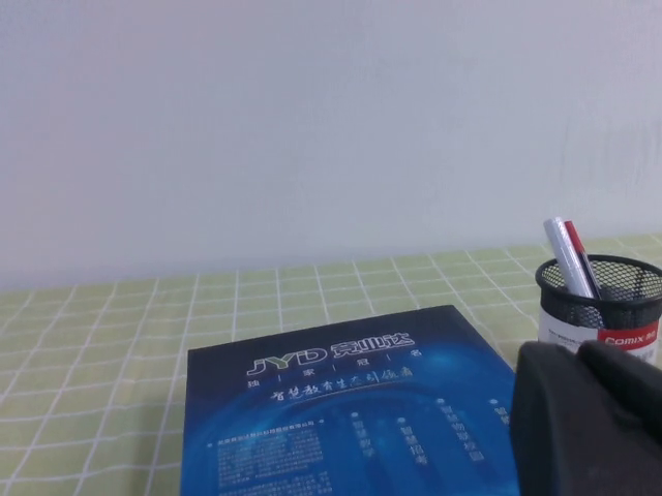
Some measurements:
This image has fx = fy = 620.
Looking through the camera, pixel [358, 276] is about 0.748 metres away.
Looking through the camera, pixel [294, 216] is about 0.777 metres away.
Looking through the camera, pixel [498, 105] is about 0.749 metres away.
